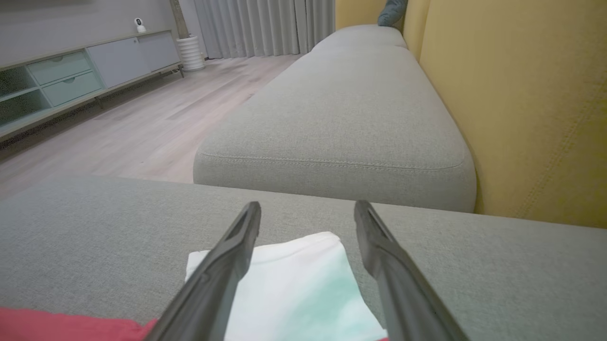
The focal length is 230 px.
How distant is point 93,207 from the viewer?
0.994 ft

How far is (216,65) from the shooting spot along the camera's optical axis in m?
3.155

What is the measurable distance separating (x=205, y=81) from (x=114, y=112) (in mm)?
923

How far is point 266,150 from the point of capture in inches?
17.59

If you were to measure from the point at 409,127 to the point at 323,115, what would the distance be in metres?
0.170

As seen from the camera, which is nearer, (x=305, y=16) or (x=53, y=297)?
(x=53, y=297)

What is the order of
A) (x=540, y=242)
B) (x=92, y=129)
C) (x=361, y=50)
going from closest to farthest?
(x=540, y=242)
(x=361, y=50)
(x=92, y=129)

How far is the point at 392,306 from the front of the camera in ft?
0.223

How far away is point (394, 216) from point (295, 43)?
11.857ft

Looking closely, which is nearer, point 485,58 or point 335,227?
point 335,227

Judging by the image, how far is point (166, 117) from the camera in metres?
1.674

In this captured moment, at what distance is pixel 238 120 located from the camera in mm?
537

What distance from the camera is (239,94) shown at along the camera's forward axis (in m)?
1.962

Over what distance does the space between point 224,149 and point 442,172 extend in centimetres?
40.0

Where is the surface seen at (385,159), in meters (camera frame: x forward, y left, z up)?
(0.394, -0.138, 0.050)

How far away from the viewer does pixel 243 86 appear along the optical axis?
85.84 inches

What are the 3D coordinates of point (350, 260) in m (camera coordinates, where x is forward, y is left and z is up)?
(0.198, -0.040, -0.060)
